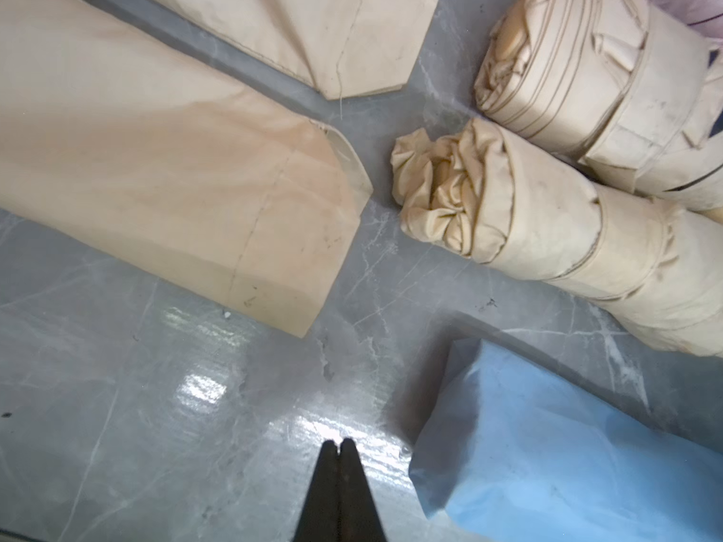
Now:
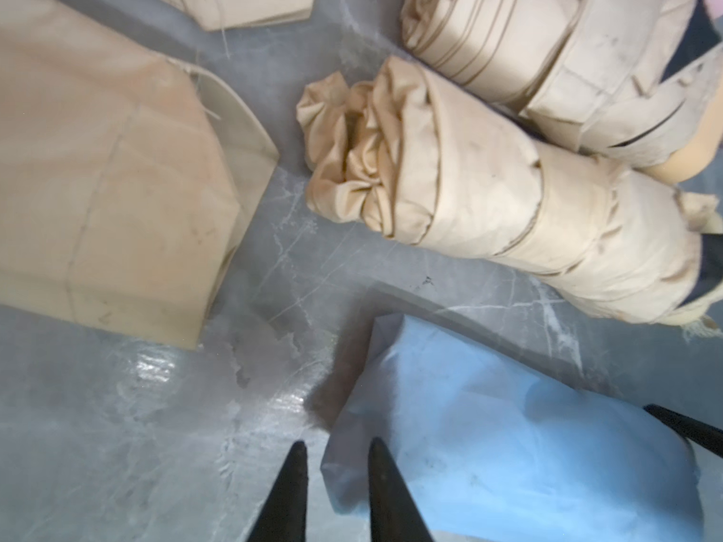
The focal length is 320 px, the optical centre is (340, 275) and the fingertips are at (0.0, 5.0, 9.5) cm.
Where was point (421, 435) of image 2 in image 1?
[504, 443]
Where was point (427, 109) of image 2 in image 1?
[504, 155]
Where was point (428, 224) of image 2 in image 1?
[502, 244]
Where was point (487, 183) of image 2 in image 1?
[553, 213]
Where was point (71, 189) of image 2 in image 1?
[247, 205]
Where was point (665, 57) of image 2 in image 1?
[712, 116]
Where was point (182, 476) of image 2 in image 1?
[272, 453]
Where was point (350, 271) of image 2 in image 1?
[423, 288]
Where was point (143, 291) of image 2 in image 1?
[284, 281]
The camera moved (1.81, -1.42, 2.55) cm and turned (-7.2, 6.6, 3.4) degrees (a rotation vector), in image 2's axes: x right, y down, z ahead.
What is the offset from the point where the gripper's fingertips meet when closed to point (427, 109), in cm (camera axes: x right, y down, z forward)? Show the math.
Match in image 1: (504, 155)
Lens distortion: small
With the camera's turn undone = (504, 155) rotated by (7.2, -6.6, -3.4) degrees = (459, 105)
Parallax in x = 459 - 427 = 32 px
Pixels from centre = 459 - 340 = 119 px
Depth = (focal length * move right - pixels from centre * move ahead) / parallax = (320 * 1.81 - 119 * 2.55) / 32 = (579.2 - 303.45) / 32 = 275.75 / 32 = 8.6 cm
Right of the camera: about 2.4 cm
Down from the camera: about -4.2 cm
From the fingertips = (right, down, depth) - fingertips = (2.4, -4.2, 8.6) - (0.0, 5.0, 9.5) = (2.4, -9.2, -0.9) cm
Is that point where the fingertips would close? no
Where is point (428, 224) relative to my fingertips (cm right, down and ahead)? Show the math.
Match in image 1: (502, 244)
Lens distortion: small
With the camera's turn undone = (502, 244) rotated by (7.2, -6.6, -3.4) degrees = (458, 197)
Parallax in x = 458 - 428 = 30 px
Pixels from centre = 458 - 340 = 118 px
Depth = (focal length * move right - pixels from centre * move ahead) / parallax = (320 * 1.81 - 118 * 2.55) / 30 = (579.2 - 300.9) / 30 = 278.3 / 30 = 9.3 cm
Right of the camera = (x - centre x) * depth / focal length = (428 - 340) * 9.3 / 320 = 2.6 cm
Down from the camera = (y - centre y) * depth / focal length = (224 - 275) * 9.3 / 320 = -1.5 cm
From the fingertips = (right, down, depth) - fingertips = (2.6, -1.5, 9.3) - (0.0, 5.0, 9.5) = (2.6, -6.5, -0.2) cm
Is that point where the fingertips would close? no
